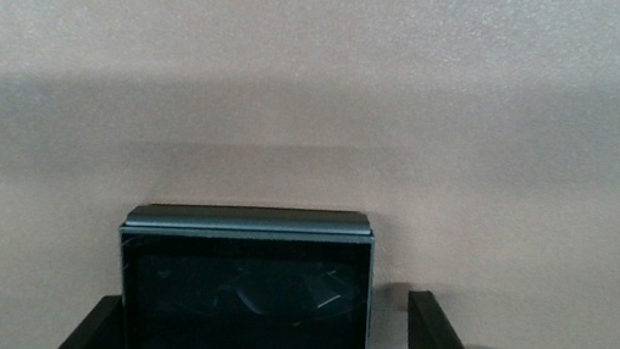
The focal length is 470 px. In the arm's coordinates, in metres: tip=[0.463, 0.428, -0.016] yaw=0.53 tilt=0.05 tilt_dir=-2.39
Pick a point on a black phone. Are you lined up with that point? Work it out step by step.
Black phone: pixel (245, 311)
Spot straight below the gripper: (269, 301)
Gap right in the image ≈ -0.003 m
Gap up in the image ≈ 0.012 m, after correcting for the viewing angle (in raw pixels, the point is below the landing spot)
Image right, in the arm's axes = (cos(yaw), sin(yaw)) = (cos(0.53), sin(0.53)) = (0.863, 0.506)
Image up, in the arm's axes = (-sin(yaw), cos(yaw)) = (-0.506, 0.863)
Move = gap right · image right + gap up · image up = -0.003 · (0.863, 0.506) + 0.012 · (-0.506, 0.863) = (-0.009, 0.009) m
Goal = tip + move = (0.463, 0.428) + (-0.009, 0.009) = (0.454, 0.437) m
Length of the move = √((-0.009)² + 0.009²) = 0.013 m
Lined up (within 0.02 m)? 0.013 < 0.02, so yes
